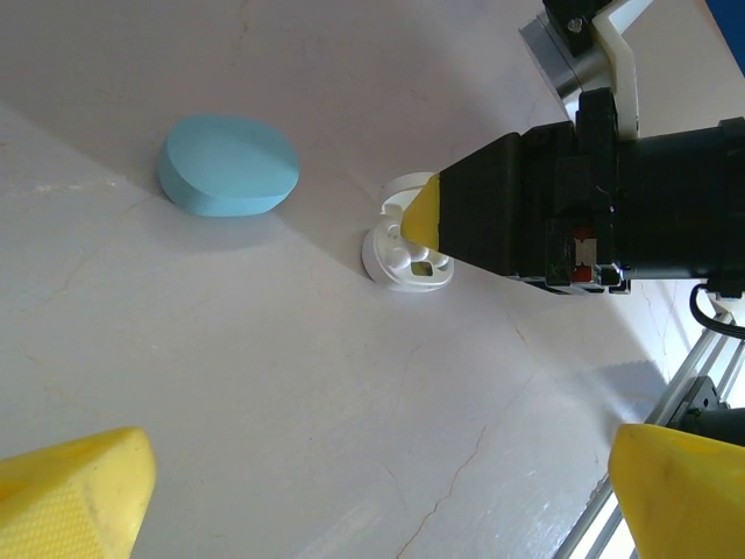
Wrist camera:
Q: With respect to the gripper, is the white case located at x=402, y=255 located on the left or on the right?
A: right
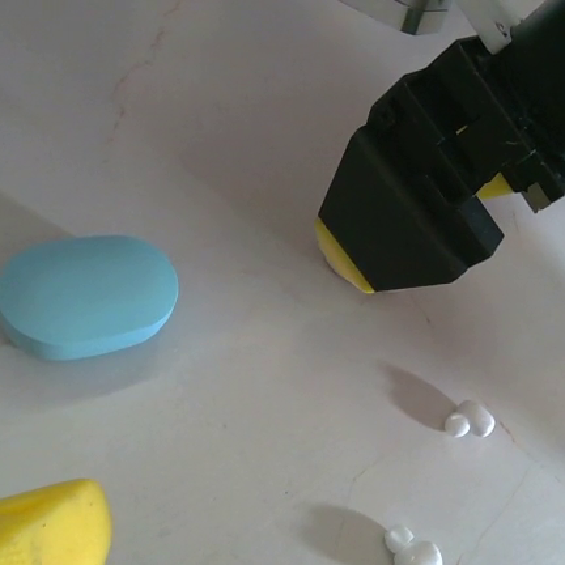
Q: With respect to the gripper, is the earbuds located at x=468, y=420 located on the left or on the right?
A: right
